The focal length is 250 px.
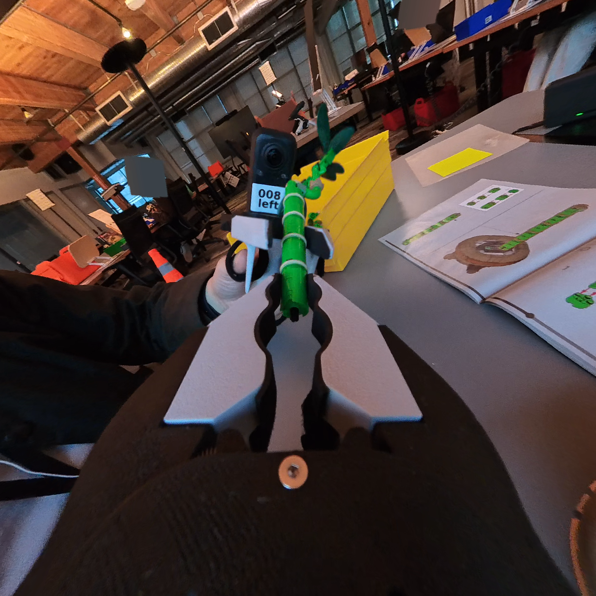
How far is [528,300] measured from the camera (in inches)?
7.60

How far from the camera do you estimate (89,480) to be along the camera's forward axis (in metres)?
0.052

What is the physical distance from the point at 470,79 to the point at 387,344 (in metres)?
5.314

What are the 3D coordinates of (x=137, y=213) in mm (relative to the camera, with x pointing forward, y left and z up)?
(2343, 1508, 793)

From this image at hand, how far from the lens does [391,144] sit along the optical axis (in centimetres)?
322.7

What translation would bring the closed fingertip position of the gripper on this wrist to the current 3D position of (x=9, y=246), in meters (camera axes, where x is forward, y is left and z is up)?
(4.155, 4.970, 0.883)

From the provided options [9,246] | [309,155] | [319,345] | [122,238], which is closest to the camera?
[319,345]

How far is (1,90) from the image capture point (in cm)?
345.8

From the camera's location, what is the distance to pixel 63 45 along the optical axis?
343.4 cm

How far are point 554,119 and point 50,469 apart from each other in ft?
2.606

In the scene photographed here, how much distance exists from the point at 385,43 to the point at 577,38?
3023mm

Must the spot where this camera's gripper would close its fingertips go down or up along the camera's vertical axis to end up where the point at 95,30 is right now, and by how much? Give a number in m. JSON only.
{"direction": "up", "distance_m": 4.053}

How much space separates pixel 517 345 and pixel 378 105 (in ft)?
17.763

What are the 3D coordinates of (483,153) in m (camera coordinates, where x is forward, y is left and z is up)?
(0.438, -0.325, 0.254)

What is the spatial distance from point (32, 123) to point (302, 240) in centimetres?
736.9

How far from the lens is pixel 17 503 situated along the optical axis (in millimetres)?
230

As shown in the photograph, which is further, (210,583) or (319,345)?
(319,345)

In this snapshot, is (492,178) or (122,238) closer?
(492,178)

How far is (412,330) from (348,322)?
0.561 feet

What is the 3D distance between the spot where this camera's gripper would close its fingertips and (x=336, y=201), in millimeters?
220

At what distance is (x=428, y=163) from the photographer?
520 mm

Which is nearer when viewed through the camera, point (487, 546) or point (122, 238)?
point (487, 546)

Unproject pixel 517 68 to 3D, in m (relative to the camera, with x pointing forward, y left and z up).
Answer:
(2.267, -1.991, 2.084)

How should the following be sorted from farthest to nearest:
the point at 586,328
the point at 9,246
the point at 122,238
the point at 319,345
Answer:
1. the point at 9,246
2. the point at 122,238
3. the point at 319,345
4. the point at 586,328

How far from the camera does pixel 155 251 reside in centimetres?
150.7

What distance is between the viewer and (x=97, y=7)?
3.463m

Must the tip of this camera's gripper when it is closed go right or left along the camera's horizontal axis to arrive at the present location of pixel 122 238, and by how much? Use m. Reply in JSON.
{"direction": "left", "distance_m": 2.132}
